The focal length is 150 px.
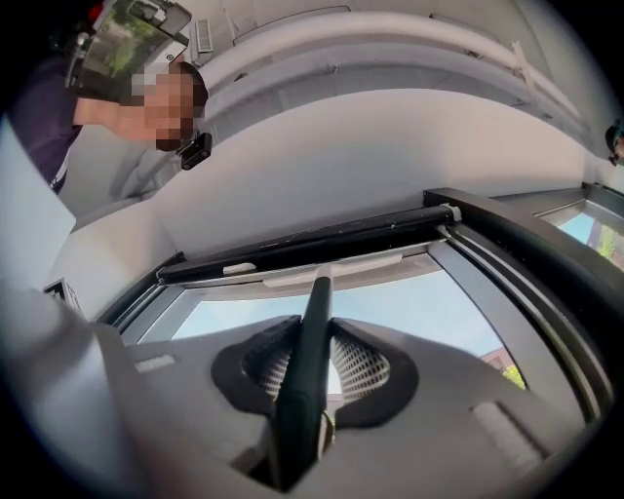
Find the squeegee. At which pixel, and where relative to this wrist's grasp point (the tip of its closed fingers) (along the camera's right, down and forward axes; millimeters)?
(304,381), offset (1, 21, -39)

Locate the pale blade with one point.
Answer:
(323, 273)

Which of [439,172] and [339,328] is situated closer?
[339,328]

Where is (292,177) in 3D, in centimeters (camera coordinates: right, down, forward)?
(-4.7, -15.7, 30.3)

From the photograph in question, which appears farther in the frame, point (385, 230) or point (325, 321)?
point (385, 230)

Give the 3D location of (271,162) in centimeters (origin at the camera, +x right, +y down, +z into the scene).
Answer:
(-9.3, -19.1, 29.0)

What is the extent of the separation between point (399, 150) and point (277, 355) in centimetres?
37.5

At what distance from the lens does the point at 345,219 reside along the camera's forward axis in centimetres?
33.6

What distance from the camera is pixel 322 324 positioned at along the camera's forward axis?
10.4 centimetres

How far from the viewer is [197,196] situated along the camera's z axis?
34.0 cm

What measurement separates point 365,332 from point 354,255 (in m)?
0.145

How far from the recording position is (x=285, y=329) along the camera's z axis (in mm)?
87

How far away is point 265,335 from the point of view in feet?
0.239

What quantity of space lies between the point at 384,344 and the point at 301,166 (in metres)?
0.325

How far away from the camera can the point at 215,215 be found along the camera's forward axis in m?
0.364

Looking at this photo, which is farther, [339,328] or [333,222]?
[333,222]

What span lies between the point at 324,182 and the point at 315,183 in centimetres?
1.9

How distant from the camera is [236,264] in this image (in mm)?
257

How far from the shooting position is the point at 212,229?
15.24 inches
